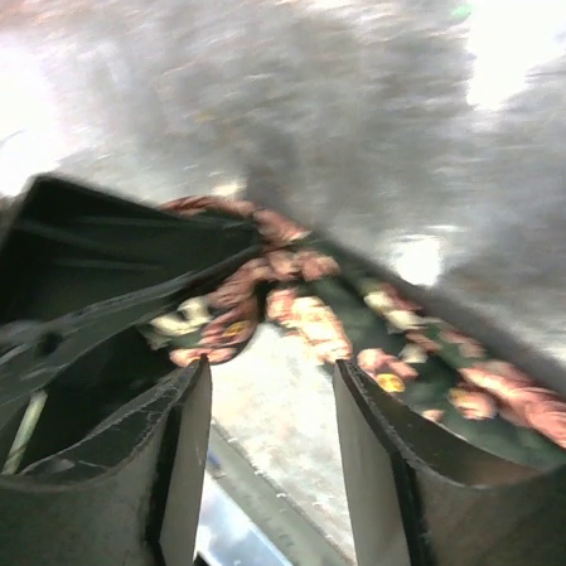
The floral fabric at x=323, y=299 lies roughly 0.04m from the fingertips.
